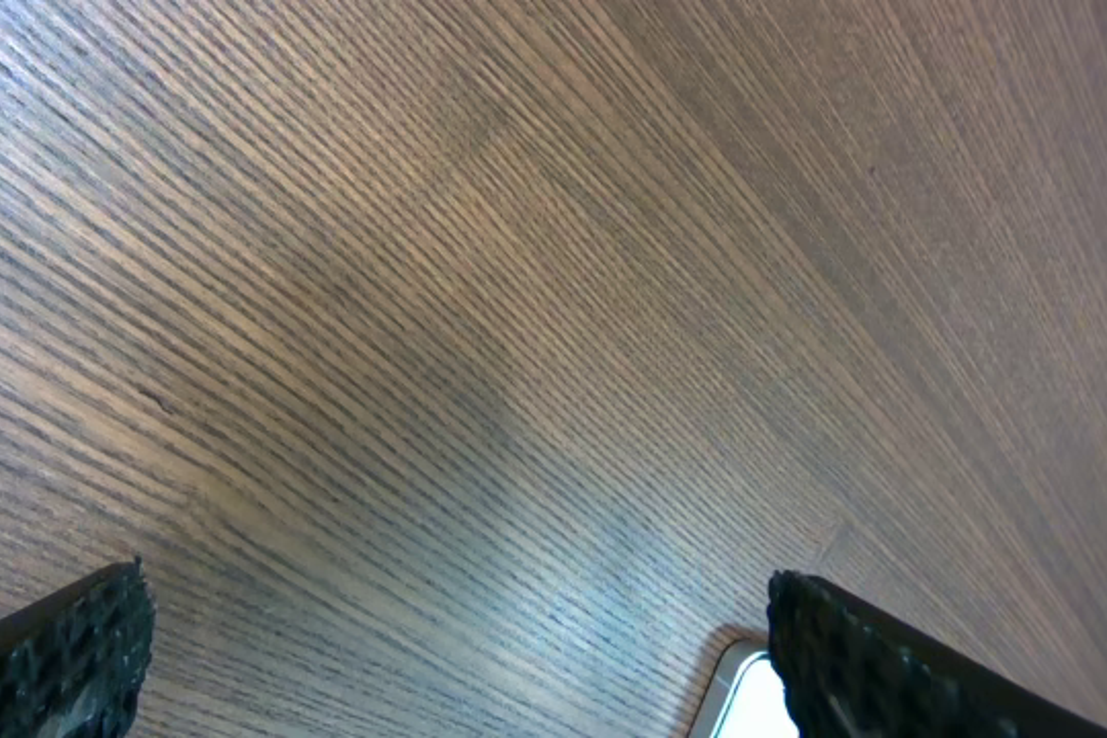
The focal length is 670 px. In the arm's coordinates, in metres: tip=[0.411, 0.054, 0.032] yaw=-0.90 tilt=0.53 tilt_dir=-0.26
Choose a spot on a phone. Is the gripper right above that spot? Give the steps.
Phone: at (755, 706)
Going straight down, the gripper lands at: (372, 506)
Error right in the picture ≈ 0.112 m
Error up in the picture ≈ -0.075 m
Picture right, in the arm's axes = (cos(yaw), sin(yaw)) = (cos(-0.90), sin(-0.90)) = (0.622, -0.783)
Picture up, in the arm's axes = (-sin(yaw), cos(yaw)) = (0.783, 0.622)
Move = error right · picture right + error up · picture up = 0.112 · (0.622, -0.783) + (-0.075) · (0.783, 0.622) = (0.011, -0.134) m
Goal = tip + move = (0.411, 0.054) + (0.011, -0.134) = (0.422, -0.080) m
Distance to move = √(0.011² + (-0.134)²) = 0.134 m
Lined up (within 0.02 m)? 0.134 ≥ 0.02, so no
